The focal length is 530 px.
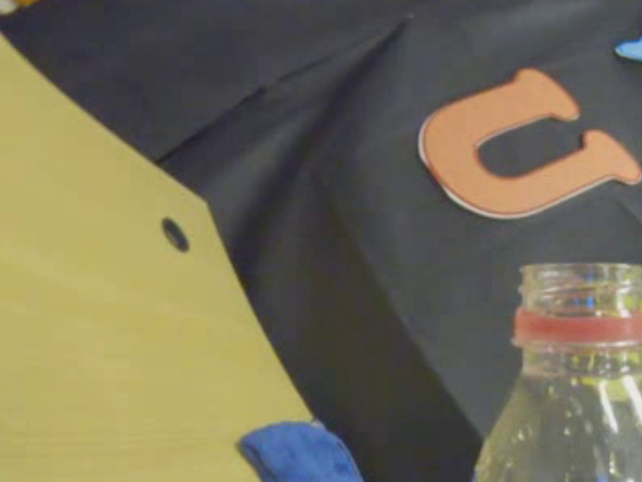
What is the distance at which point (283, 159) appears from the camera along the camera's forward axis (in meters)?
1.049

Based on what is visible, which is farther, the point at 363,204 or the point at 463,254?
the point at 363,204

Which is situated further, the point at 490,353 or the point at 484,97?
the point at 484,97

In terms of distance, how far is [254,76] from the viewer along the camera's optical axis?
1115 millimetres

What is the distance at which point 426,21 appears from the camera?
3.669ft

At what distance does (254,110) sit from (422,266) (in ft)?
2.025

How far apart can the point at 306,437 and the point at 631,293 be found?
532 mm

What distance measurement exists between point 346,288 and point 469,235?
0.673 feet

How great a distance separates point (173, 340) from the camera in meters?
0.605

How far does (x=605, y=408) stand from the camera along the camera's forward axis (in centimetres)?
9.0

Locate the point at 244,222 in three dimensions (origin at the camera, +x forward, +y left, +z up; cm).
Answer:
(99.7, 15.1, 4.4)

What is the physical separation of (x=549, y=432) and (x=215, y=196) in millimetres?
1039

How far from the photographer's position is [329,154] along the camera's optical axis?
3.184 feet

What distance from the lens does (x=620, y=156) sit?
0.746 meters

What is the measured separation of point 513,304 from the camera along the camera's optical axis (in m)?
0.662

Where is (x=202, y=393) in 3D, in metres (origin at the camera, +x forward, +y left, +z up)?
(0.560, 0.147, -0.175)

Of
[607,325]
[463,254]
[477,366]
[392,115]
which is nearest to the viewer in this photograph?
[607,325]

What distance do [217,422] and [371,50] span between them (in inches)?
36.42

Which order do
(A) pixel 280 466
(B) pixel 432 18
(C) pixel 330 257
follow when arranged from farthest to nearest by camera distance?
(B) pixel 432 18 → (C) pixel 330 257 → (A) pixel 280 466

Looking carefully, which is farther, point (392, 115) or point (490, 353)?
point (392, 115)

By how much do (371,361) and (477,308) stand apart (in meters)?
0.172

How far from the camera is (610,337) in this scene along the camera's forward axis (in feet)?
0.307

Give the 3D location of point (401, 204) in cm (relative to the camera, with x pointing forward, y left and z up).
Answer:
(83.3, -12.8, 6.4)
